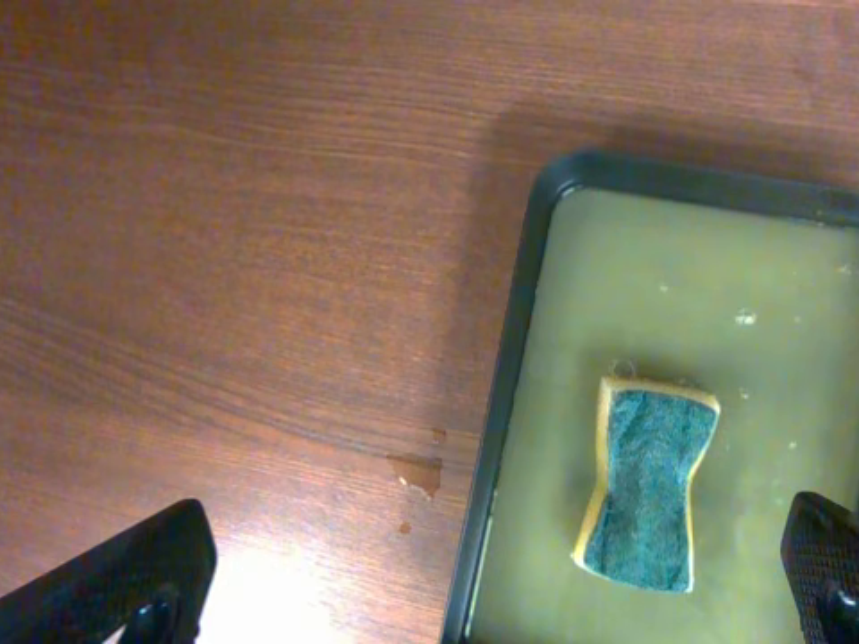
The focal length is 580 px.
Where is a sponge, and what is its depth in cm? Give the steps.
Location: (657, 417)
Edges: (630, 584), (663, 383)
Apparent size = √((663 - 630)² + (584 - 383)²) = 204 px
Real size ≈ 9.4 cm
Depth = focal length · real size / apparent size = 580 · 9.4 / 204 = 26.7 cm
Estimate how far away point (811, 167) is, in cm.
29.0
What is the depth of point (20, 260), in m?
0.36
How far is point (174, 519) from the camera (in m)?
0.09
